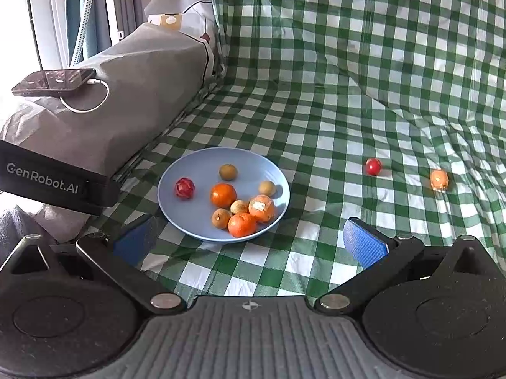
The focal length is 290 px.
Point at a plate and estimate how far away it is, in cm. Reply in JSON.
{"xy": [189, 216], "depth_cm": 39.7}
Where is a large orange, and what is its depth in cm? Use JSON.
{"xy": [223, 195], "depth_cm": 40.6}
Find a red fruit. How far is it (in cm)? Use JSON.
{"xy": [185, 187], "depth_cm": 41.4}
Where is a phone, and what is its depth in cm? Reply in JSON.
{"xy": [66, 81], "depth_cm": 37.8}
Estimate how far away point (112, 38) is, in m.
0.84
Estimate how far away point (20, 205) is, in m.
0.28
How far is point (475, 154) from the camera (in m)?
0.53
